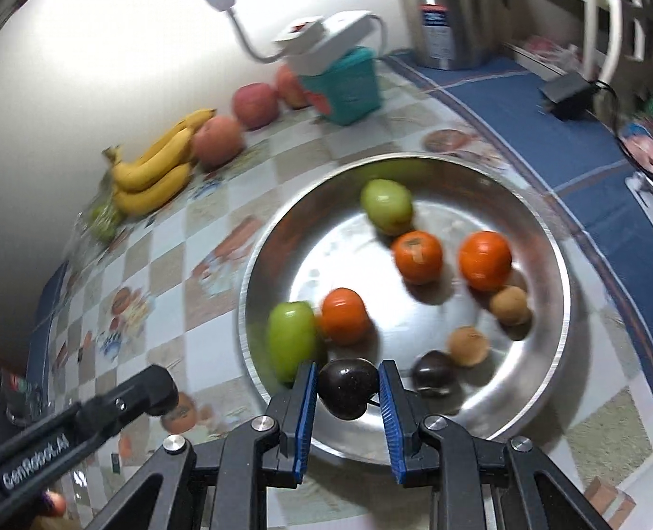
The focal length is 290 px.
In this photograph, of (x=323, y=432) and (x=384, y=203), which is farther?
(x=384, y=203)

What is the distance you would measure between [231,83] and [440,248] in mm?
442

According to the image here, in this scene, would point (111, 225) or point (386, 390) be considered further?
point (111, 225)

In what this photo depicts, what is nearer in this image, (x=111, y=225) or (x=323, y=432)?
(x=323, y=432)

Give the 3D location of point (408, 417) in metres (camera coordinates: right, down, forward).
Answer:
(0.025, 0.046, 0.077)

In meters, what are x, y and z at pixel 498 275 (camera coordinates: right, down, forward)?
(0.106, 0.004, 0.157)

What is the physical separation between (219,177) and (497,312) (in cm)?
35.8

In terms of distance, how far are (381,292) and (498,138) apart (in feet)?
0.700

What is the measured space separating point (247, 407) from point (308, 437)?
14.4 cm

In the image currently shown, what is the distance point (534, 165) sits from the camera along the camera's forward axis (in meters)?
0.217

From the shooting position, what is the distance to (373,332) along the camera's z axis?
7.68 inches

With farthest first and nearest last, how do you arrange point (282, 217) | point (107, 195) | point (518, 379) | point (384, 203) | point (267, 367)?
point (107, 195), point (282, 217), point (384, 203), point (267, 367), point (518, 379)

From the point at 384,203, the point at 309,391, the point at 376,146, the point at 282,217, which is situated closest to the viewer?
the point at 309,391

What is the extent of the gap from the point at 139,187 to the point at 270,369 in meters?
0.368

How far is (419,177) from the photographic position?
22.7 centimetres

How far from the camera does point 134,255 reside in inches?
14.04

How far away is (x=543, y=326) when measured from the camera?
0.471ft

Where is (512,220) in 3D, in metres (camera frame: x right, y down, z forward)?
(0.136, -0.036, 0.181)

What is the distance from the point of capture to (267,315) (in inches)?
8.42

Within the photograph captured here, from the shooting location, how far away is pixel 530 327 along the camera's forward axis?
15.3 centimetres

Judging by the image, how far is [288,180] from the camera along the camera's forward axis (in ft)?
1.002

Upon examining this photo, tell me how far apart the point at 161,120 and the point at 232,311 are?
40.9 cm

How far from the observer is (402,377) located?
0.567ft
